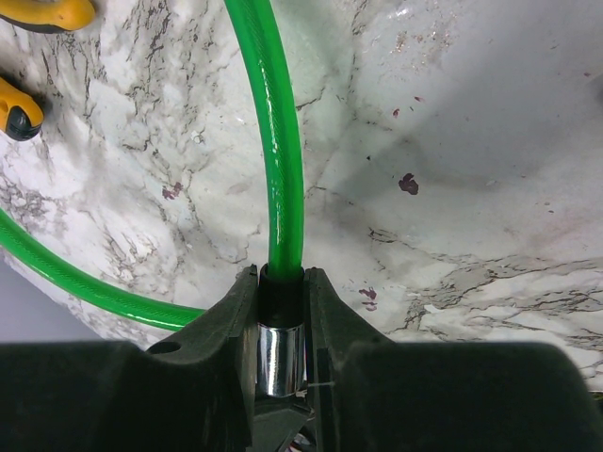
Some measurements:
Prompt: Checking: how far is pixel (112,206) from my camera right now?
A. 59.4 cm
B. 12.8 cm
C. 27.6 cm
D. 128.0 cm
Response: C

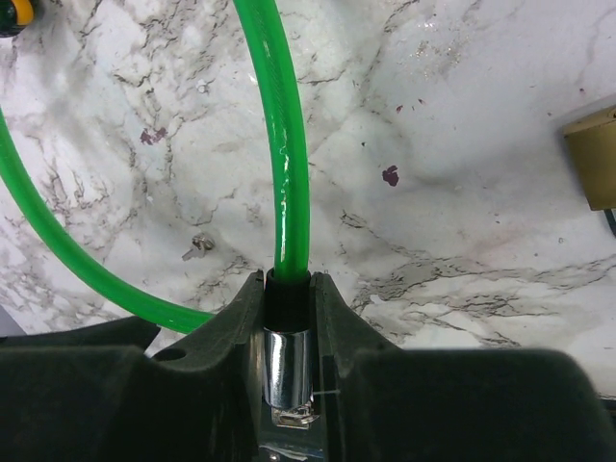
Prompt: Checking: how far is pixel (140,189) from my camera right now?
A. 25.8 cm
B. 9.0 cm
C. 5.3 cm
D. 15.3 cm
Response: A

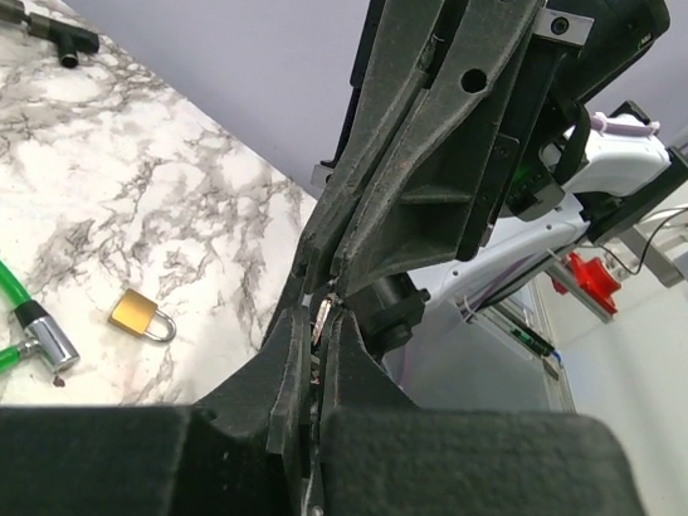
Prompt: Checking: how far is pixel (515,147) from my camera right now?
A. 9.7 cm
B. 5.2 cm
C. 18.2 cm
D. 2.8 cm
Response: C

